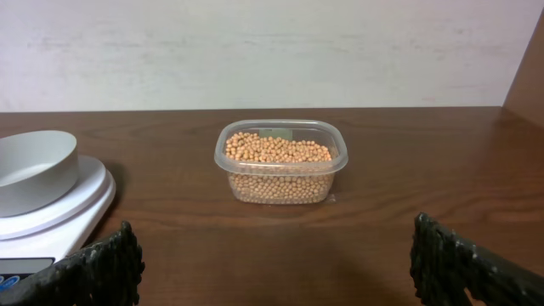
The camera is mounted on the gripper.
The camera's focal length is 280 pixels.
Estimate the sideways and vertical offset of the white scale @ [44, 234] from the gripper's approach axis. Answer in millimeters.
left 234mm / down 125mm
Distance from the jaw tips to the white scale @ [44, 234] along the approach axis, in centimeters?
14.9cm
